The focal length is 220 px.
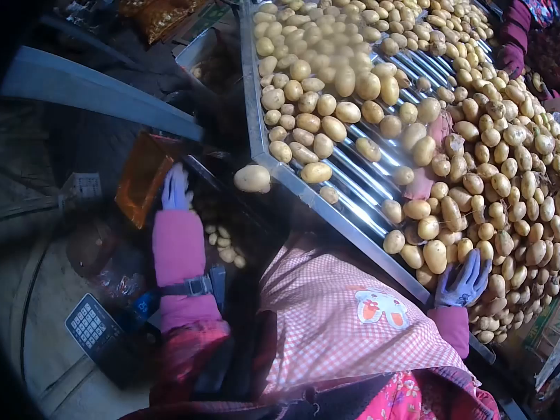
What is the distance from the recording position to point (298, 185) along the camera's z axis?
14.39 inches

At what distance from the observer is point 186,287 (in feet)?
1.06

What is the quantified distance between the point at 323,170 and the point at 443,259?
0.30m

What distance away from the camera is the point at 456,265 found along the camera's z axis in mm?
330

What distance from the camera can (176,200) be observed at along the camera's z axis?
33.7 centimetres

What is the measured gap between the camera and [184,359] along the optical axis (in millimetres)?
173

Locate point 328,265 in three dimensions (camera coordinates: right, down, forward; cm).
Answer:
(9.1, 10.5, 39.2)

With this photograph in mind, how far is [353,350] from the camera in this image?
142mm

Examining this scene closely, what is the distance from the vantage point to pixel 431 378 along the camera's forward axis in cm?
9.3

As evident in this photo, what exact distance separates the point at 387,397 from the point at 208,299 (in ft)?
1.02

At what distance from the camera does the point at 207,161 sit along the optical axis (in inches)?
29.55

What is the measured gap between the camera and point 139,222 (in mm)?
729

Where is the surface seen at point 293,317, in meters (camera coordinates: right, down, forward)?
(0.012, 0.112, 0.205)

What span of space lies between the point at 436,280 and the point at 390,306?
233 millimetres

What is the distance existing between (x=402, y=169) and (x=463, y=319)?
0.33 metres

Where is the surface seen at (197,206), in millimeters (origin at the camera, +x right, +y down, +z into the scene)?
(-321, -15, 794)

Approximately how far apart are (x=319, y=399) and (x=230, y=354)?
118 mm
